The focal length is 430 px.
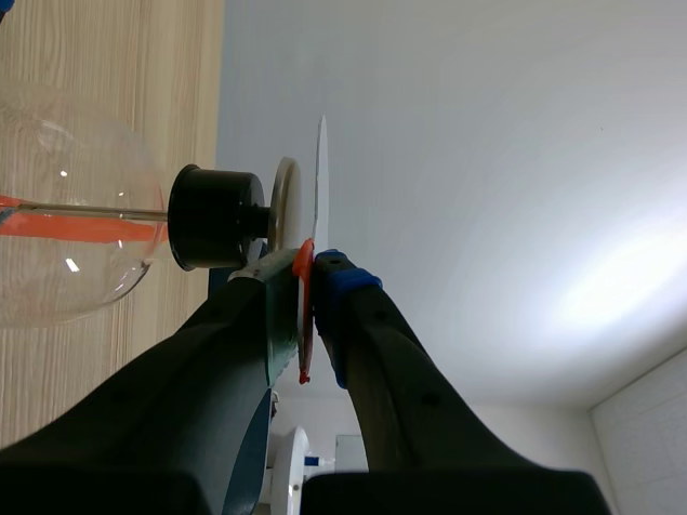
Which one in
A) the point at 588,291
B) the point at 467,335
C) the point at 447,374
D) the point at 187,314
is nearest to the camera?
the point at 187,314

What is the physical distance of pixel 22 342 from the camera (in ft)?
0.755

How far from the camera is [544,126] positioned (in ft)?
3.646

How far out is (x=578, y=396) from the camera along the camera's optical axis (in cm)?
252.5

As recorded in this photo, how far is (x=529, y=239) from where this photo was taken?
1.459 meters

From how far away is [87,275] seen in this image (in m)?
0.283

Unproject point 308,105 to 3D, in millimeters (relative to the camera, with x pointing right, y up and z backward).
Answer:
(-88, 388, -1077)

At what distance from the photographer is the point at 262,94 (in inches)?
41.40

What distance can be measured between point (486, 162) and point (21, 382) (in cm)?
119.3

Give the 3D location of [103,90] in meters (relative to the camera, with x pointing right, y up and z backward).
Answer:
(-0.165, 0.115, -0.290)

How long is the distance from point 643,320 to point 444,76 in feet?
5.091

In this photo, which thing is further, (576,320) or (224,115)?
(576,320)

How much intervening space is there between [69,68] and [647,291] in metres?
1.995

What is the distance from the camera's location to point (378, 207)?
1358mm

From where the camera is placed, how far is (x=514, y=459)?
56 mm

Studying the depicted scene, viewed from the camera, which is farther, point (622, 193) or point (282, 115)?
point (622, 193)

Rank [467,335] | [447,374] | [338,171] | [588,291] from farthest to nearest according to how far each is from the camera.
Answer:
[447,374]
[467,335]
[588,291]
[338,171]

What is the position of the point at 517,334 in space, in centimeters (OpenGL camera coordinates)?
(82.2, -36.5, -198.0)

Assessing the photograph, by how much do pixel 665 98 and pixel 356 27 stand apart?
799 mm

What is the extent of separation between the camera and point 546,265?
1564 millimetres

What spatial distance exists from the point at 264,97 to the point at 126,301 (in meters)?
0.841

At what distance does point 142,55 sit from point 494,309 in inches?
68.33

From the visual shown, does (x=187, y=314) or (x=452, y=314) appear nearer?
(x=187, y=314)
